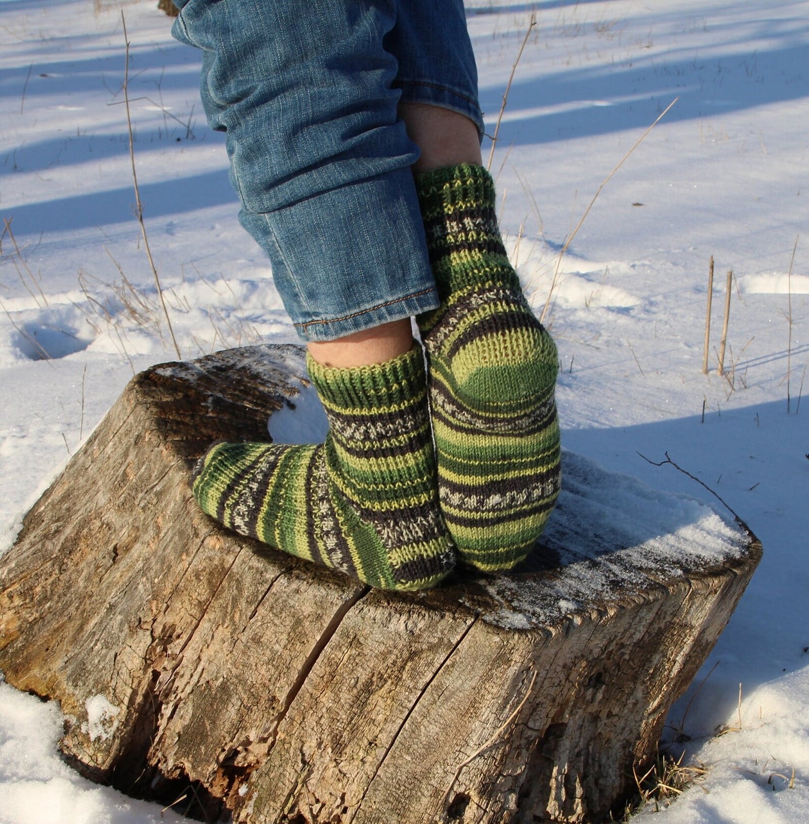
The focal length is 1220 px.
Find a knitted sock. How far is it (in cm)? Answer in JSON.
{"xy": [486, 377], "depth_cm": 82.2}
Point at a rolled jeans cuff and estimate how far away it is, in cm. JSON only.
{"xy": [349, 256], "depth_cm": 79.8}
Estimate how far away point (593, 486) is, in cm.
108.4
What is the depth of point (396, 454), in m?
0.887
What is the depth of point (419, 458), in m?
0.899
